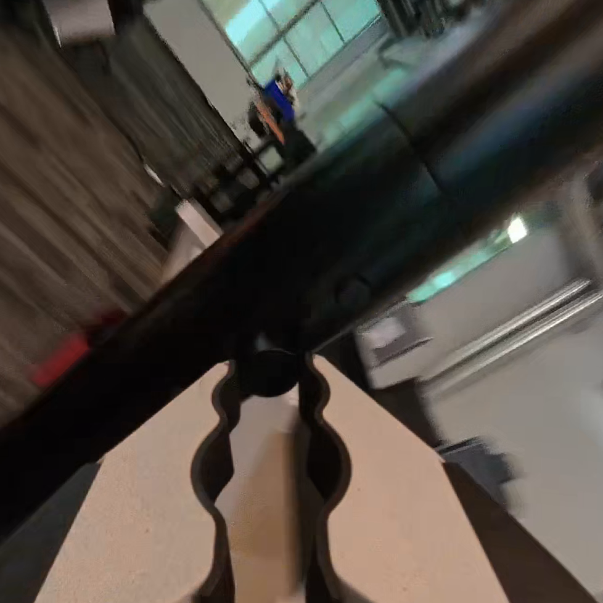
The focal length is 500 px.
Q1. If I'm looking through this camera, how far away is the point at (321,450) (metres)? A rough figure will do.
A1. 0.10 m

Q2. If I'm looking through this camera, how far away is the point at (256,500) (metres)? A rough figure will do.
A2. 0.68 m

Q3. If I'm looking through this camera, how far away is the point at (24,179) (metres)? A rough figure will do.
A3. 2.55 m

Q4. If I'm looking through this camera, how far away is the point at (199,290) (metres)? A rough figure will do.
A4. 0.16 m

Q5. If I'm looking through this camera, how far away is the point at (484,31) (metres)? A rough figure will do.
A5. 0.14 m

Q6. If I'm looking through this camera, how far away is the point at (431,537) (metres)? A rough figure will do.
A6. 0.07 m

